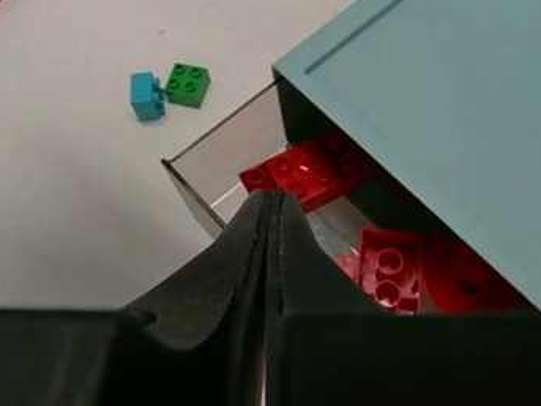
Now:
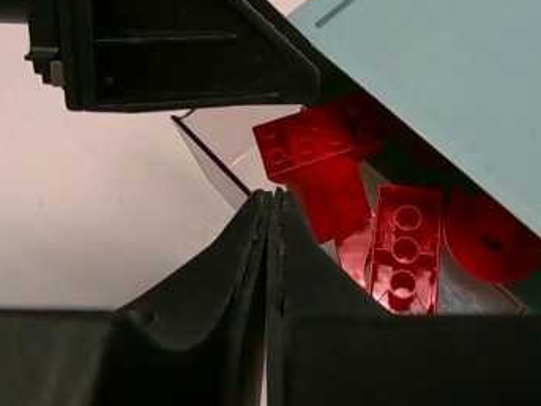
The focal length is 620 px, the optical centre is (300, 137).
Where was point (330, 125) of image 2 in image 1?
[314, 162]
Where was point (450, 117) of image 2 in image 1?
[433, 169]
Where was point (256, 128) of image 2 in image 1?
[241, 173]
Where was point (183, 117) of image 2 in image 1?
[172, 161]
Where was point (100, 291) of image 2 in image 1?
hidden
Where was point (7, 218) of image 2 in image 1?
out of view
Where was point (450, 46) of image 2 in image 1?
[434, 97]
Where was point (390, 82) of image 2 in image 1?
[375, 132]
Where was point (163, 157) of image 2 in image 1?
[144, 180]
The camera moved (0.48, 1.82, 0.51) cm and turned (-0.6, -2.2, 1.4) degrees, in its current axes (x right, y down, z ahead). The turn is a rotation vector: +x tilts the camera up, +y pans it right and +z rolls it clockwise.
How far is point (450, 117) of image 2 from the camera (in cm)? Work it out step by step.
Same point in image 1: (433, 169)
Lens distortion: small
Corrected for the turn = (433, 169) rotated by (0.6, 2.2, -1.4) degrees = (459, 159)
Parallax in y = 159 − 117 = 42 px
Pixels from centre = 159 − 137 = 22 px
Depth = (focal length × move down − pixels from centre × move ahead) ÷ parallax = (620 × 1.82 − 22 × 0.51) ÷ 42 = (1128.4 − 11.22) ÷ 42 = 1117.18 ÷ 42 = 26.6 cm
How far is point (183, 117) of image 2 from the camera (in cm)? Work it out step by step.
Same point in image 1: (172, 161)
Lens distortion: small
Corrected for the turn = (172, 161) rotated by (0.6, 2.2, -1.4) degrees = (197, 157)
Parallax in y = 157 − 117 = 40 px
Pixels from centre = 157 − 137 = 20 px
Depth = (focal length × move down − pixels from centre × move ahead) ÷ parallax = (620 × 1.82 − 20 × 0.51) ÷ 40 = (1128.4 − 10.2) ÷ 40 = 1118.2 ÷ 40 = 28.0 cm
